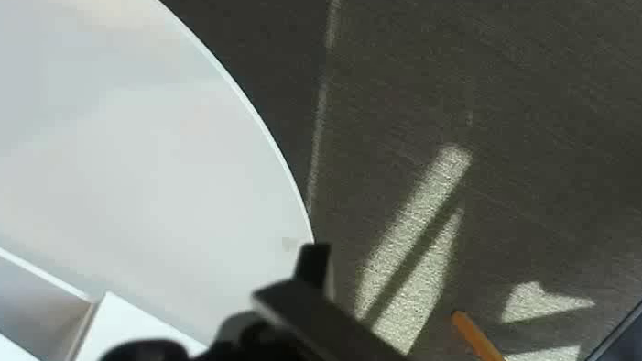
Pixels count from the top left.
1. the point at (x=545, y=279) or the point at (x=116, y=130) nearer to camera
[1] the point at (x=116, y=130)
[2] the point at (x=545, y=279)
1
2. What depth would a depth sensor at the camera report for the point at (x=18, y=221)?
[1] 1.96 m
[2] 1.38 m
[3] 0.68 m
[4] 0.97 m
3
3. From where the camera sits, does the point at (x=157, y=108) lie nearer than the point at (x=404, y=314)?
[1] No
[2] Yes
2
